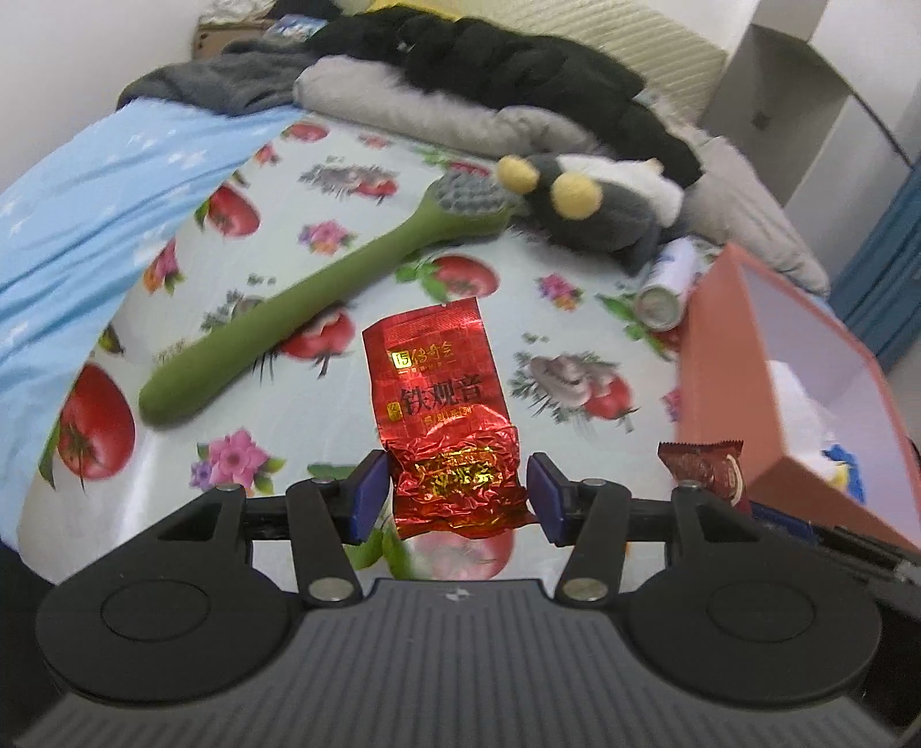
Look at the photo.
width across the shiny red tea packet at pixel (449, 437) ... 0.05 m
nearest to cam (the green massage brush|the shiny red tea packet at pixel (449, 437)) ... the shiny red tea packet
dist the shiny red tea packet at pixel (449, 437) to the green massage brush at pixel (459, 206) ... 0.34 m
